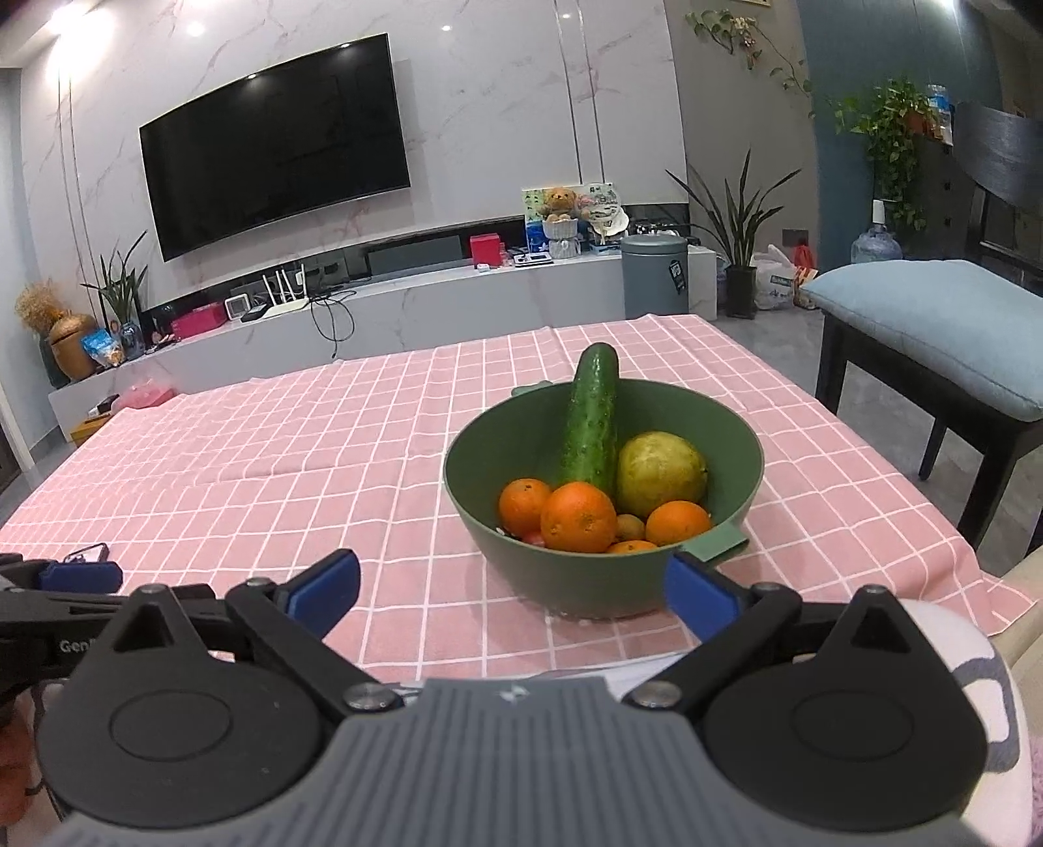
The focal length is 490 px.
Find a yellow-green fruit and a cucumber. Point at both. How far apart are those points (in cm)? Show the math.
Yellow-green fruit: at (660, 468), depth ≈ 32.0 cm
Cucumber: at (588, 454), depth ≈ 33.0 cm
Offset in the image plane ≈ 5.0 cm
Depth offset = 33.0 - 32.0 = 1.0 cm
Distance = sqrt(offset in the image plane^2 + depth offset^2) = sqrt(5.0^2 + 1.0^2) = 5.1 cm
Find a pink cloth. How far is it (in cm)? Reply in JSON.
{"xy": [222, 487], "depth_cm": 48.3}
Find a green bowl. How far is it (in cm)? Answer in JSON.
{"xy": [515, 439], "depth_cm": 38.1}
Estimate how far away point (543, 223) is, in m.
1.922
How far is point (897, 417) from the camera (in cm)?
116.4
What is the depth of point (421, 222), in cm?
197.0
